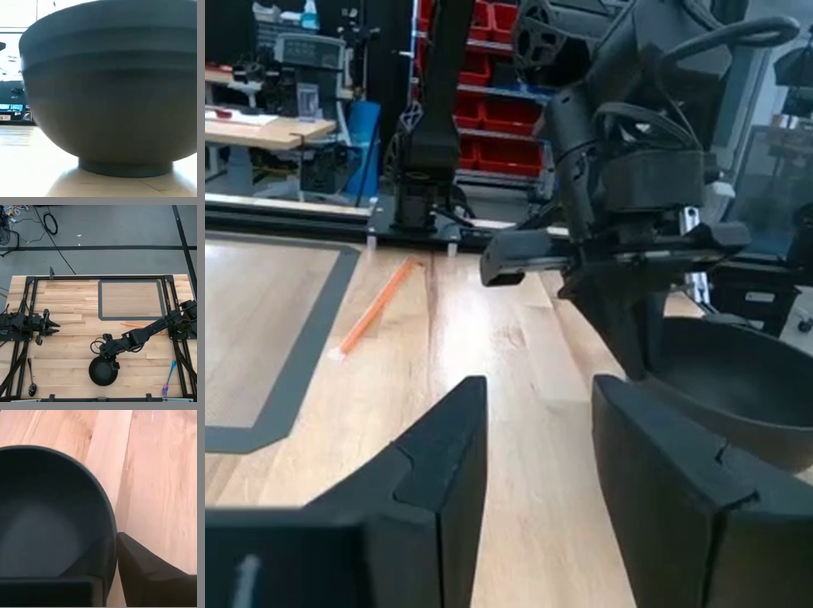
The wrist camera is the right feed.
hmm, the bowl @ [759, 397]... left of my hand or right?
Answer: Right
Tell me how far into the scene the bowl @ [759, 397] sits, measured from the camera. Answer in mm.
Answer: 406 millimeters
